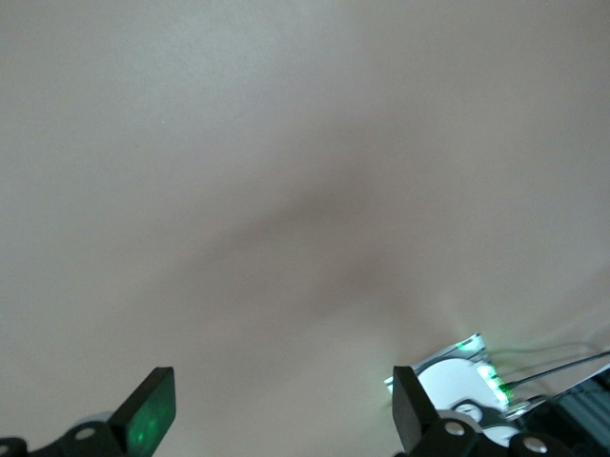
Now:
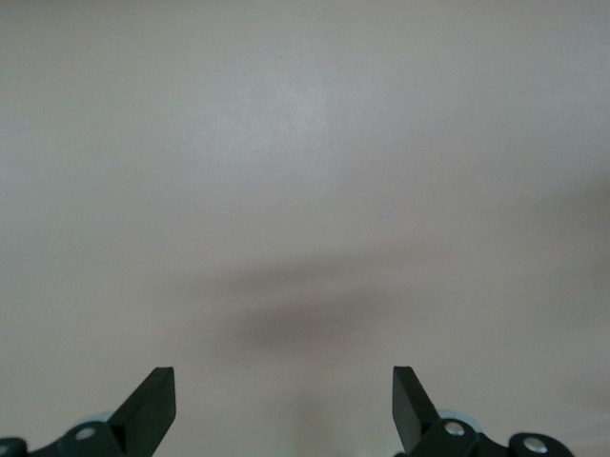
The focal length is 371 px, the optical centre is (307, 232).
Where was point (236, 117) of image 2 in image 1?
[229, 23]
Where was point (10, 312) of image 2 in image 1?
[78, 327]
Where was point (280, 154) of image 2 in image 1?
[294, 52]
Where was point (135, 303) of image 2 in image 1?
[199, 271]
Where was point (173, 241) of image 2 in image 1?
[213, 193]
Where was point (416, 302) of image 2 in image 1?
[480, 165]
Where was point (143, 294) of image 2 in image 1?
[203, 260]
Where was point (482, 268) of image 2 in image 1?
[539, 105]
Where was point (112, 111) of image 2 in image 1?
[83, 68]
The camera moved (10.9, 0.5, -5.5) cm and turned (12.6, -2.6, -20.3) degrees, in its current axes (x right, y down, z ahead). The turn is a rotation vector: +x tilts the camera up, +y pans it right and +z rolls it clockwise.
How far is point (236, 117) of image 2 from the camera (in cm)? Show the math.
Match in image 1: (229, 23)
Lens distortion: small
Corrected for the turn = (229, 23) rotated by (-12.6, 2.6, 20.3) degrees = (309, 110)
Parallax in x = 309 − 236 = 73 px
Pixels from centre = 309 − 307 = 2 px
Depth = (focal length × move right − pixels from centre × move ahead) ÷ parallax = (371 × 10.9 − 2 × (-5.5)) ÷ 73 = (4043.9 − (-11)) ÷ 73 = 4054.9 ÷ 73 = 55.5 cm
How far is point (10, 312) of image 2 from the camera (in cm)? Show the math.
Match in image 1: (78, 327)
Lens distortion: small
Corrected for the turn = (78, 327) rotated by (-12.6, 2.6, 20.3) degrees = (55, 326)
Parallax in x = 55 − 10 = 45 px
Pixels from centre = 55 − 307 = -252 px
Depth = (focal length × move right − pixels from centre × move ahead) ÷ parallax = (371 × 10.9 − (-252) × (-5.5)) ÷ 45 = (4043.9 − 1386) ÷ 45 = 2657.9 ÷ 45 = 59.1 cm
